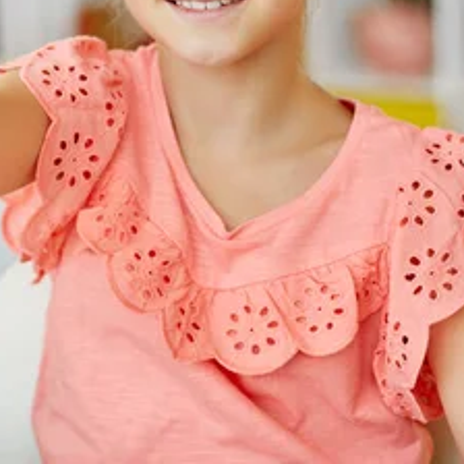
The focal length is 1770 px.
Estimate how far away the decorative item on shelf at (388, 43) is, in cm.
371.5
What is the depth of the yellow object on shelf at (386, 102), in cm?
353.3
